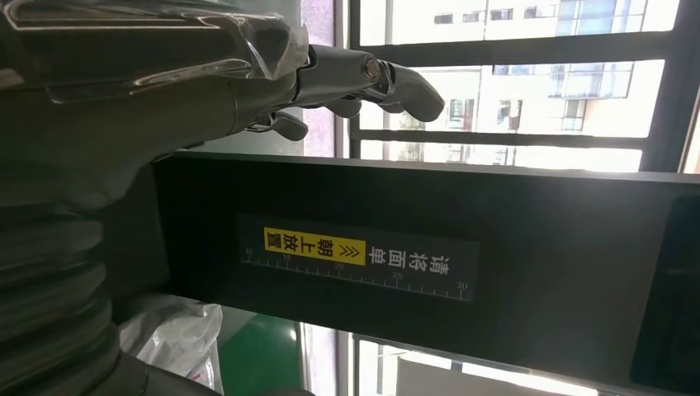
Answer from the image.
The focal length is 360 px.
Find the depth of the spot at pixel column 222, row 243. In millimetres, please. 296
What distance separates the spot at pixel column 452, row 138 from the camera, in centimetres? 206.8
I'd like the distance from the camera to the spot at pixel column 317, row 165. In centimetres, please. 24.9
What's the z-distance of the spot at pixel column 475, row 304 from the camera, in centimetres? 23.4
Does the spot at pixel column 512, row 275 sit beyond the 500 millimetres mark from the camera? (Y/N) N.
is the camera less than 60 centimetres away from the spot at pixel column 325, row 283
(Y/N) Y.
